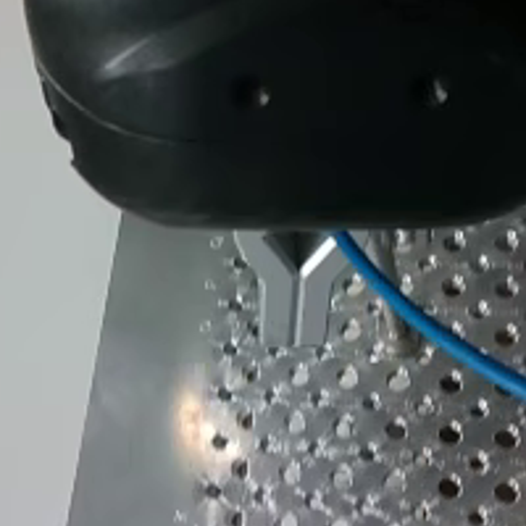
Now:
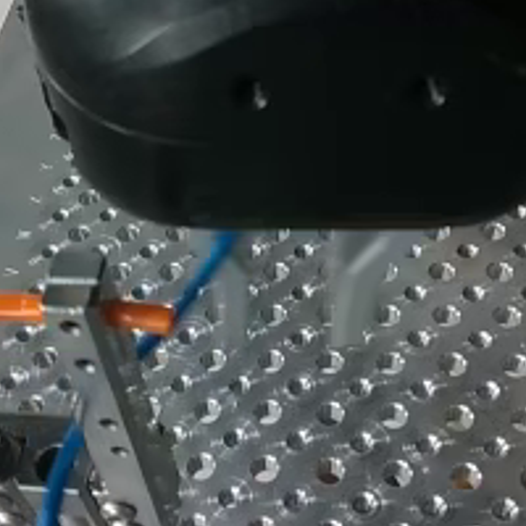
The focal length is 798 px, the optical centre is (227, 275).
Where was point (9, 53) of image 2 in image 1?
out of view
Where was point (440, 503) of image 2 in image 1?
out of view
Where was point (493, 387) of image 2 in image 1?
out of view
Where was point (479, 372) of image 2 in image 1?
out of view
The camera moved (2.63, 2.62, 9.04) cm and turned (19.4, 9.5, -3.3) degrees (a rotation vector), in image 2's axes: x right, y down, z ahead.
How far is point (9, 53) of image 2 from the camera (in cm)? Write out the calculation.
In image 1: out of view, so can't triangulate
Depth ≈ 40.7 cm
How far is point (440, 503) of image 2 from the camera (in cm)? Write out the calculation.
In image 1: out of view, so can't triangulate
Depth ≈ 23.5 cm
